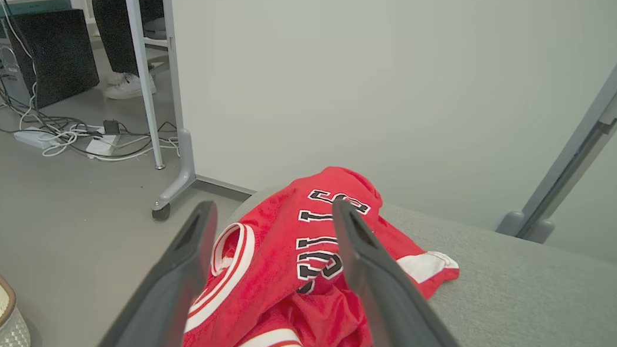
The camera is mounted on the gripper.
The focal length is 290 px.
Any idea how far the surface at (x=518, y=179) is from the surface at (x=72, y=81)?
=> The direct distance between the surface at (x=518, y=179) and the surface at (x=72, y=81) works out to 198.5 centimeters.
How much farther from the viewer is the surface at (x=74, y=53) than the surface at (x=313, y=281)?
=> From the viewpoint, the surface at (x=74, y=53) is farther than the surface at (x=313, y=281) by approximately 116.4 centimeters.
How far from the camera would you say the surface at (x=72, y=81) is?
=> The camera is separated from the surface at (x=72, y=81) by 144.7 centimeters.
